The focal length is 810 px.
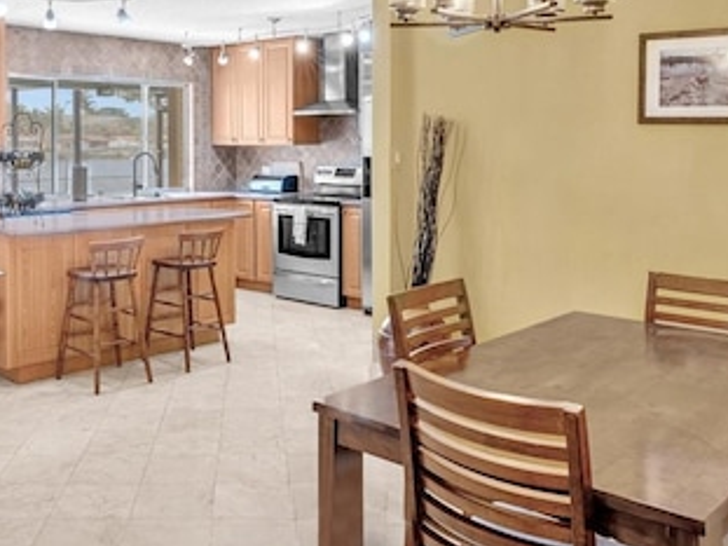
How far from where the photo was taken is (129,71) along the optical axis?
7.39 meters

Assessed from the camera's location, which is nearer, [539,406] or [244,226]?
[539,406]

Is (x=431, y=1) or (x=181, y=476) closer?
(x=431, y=1)

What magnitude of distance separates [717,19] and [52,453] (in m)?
3.52

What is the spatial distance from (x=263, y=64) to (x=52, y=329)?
381 centimetres

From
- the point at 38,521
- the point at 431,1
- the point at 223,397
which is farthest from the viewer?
the point at 223,397

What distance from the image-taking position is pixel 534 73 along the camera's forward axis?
4161mm

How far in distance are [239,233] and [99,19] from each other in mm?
2349

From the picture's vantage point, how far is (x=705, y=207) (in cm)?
381

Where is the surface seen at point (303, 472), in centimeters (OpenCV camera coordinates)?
(-28, 84, 357)

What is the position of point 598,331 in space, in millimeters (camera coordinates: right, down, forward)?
(795, 187, 2986)

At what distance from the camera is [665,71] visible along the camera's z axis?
3.80 meters

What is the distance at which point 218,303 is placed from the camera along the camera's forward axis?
5233 mm

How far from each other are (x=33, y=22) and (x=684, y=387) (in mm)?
5704

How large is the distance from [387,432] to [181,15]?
4.97 m

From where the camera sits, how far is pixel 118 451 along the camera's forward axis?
3.69 m

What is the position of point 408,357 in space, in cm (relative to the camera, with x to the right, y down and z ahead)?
(13, 26, 266)

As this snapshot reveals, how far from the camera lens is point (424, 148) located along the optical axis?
15.0ft

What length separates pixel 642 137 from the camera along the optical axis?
3.92 m

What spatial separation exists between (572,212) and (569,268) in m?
0.28

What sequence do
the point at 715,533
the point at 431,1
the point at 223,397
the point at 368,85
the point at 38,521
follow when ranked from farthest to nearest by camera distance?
the point at 368,85 > the point at 223,397 > the point at 38,521 > the point at 431,1 > the point at 715,533

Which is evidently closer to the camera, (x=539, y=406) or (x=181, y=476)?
(x=539, y=406)

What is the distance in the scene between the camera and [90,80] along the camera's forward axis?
7.10 metres
